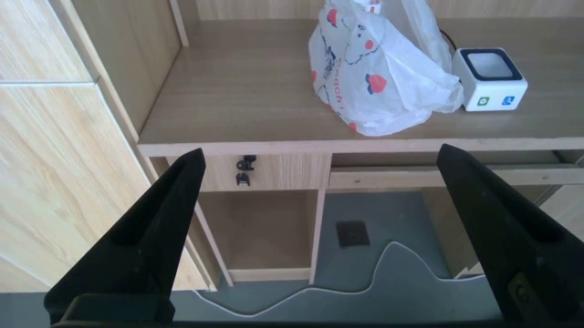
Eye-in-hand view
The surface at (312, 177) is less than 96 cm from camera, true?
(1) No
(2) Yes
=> (2)
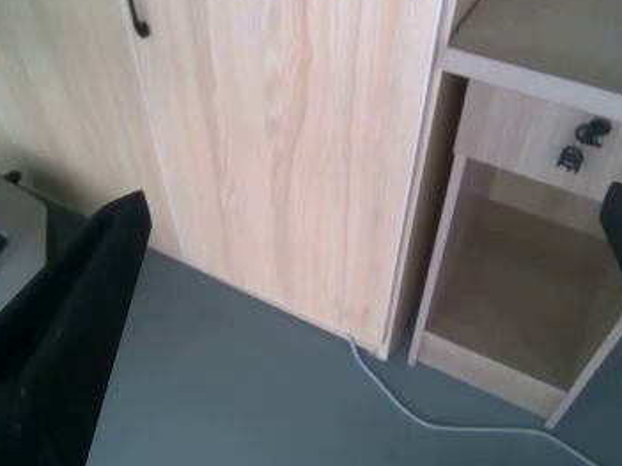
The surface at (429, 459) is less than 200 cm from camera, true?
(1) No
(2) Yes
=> (2)
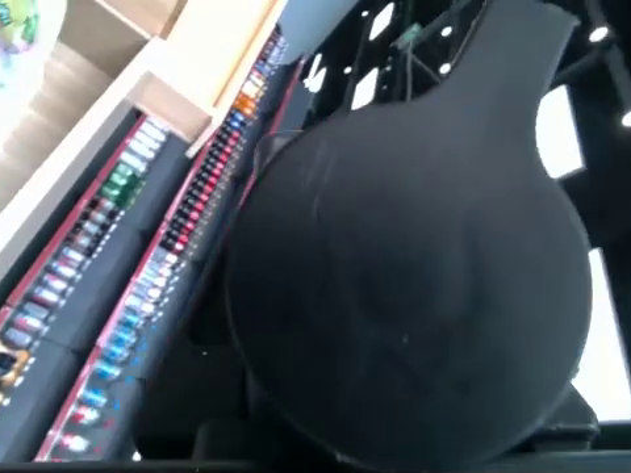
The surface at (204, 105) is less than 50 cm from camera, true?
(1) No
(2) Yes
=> (1)
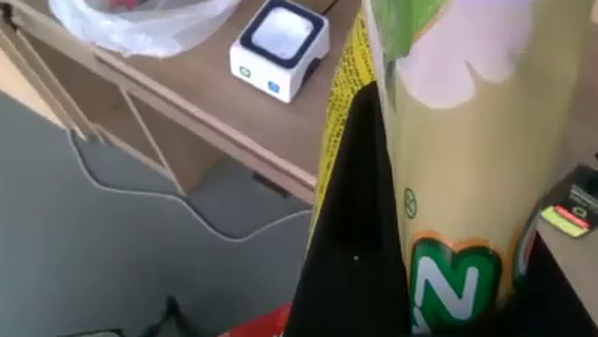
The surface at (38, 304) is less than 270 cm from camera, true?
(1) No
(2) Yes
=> (2)
